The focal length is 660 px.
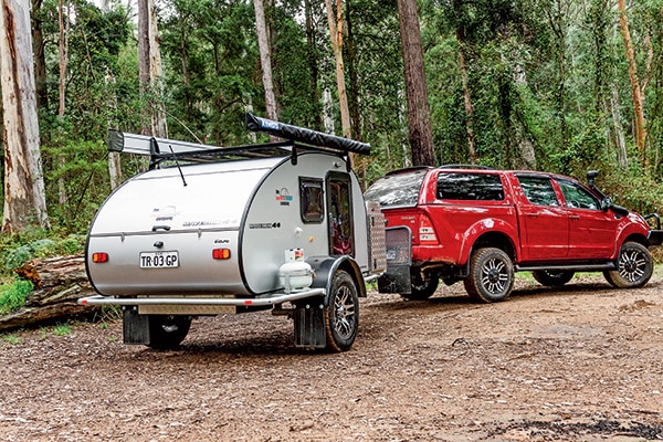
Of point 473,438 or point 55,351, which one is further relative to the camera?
point 55,351

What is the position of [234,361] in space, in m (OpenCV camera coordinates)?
(-1.02, 1.49, 7.03)

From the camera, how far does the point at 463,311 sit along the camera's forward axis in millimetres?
9328

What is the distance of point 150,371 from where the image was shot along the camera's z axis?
6.69 meters

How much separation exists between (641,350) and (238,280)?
3973 millimetres

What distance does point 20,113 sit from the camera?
16094mm

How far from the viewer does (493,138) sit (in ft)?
65.2

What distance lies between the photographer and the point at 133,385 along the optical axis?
6070 mm

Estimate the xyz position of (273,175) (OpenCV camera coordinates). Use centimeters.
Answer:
(-60, -47, 683)

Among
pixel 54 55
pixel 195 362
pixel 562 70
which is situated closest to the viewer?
pixel 195 362

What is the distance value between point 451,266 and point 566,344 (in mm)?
3054

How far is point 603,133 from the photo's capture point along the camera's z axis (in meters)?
16.9

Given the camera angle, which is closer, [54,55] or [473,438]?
[473,438]

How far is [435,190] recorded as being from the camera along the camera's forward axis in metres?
9.68

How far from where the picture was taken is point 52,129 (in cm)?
2244

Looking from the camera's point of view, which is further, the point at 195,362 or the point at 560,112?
the point at 560,112

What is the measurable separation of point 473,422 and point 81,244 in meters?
9.50

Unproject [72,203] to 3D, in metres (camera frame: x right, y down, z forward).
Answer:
(-6.92, -0.46, 17.70)

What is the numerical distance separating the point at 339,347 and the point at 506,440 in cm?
338

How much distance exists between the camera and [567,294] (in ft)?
35.7

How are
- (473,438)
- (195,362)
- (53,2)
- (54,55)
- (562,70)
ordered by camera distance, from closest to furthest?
(473,438)
(195,362)
(562,70)
(53,2)
(54,55)

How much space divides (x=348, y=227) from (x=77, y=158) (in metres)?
12.5

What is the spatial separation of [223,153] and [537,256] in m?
5.50
